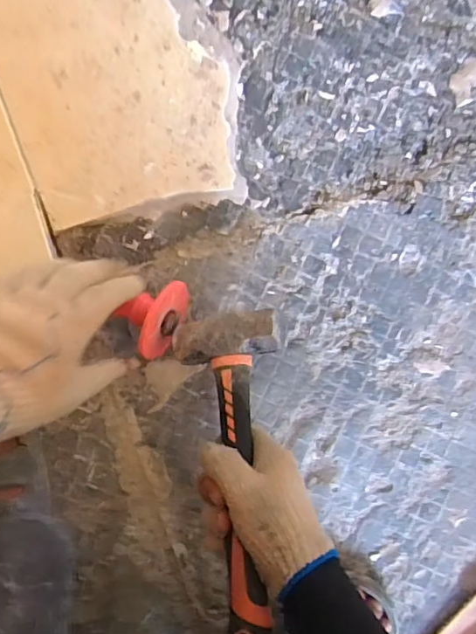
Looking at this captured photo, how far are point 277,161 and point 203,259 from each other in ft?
0.413

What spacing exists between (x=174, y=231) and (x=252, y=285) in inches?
3.76

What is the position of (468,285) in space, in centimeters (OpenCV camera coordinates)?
(24.3, -3.3, 54.6)

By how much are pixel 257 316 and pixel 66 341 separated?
0.155 meters

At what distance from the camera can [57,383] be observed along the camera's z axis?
428 mm

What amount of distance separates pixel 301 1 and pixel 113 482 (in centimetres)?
52.5

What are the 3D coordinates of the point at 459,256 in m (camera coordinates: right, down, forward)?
(0.233, -0.063, 0.547)

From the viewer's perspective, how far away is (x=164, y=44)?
0.547 metres

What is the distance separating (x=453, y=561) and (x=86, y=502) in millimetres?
397

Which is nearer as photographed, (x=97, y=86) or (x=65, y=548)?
(x=65, y=548)

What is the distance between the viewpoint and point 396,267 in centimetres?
54.8

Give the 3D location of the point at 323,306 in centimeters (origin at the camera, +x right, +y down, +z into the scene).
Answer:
(9.0, -0.9, 54.8)

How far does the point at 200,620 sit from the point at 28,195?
0.465 metres

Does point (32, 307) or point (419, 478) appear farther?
point (419, 478)

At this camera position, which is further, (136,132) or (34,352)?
(136,132)

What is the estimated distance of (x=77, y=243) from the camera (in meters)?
0.547

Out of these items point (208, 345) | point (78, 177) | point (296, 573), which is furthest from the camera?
point (78, 177)

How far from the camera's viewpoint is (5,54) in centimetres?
54.8

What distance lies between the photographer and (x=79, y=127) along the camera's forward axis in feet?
1.794

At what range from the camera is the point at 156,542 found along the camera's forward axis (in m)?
0.540

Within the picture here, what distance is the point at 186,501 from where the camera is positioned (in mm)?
541

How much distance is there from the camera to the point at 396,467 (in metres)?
0.545

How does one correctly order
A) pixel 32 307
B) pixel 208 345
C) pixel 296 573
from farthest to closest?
1. pixel 208 345
2. pixel 32 307
3. pixel 296 573
